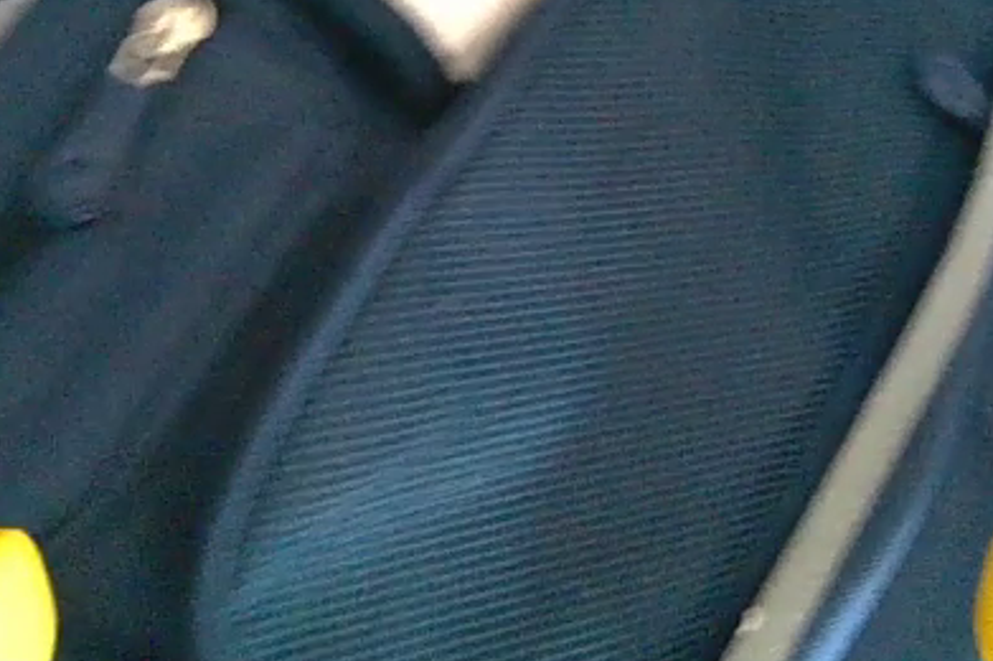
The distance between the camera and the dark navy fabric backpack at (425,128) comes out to 20.3 centimetres.
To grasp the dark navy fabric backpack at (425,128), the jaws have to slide left.
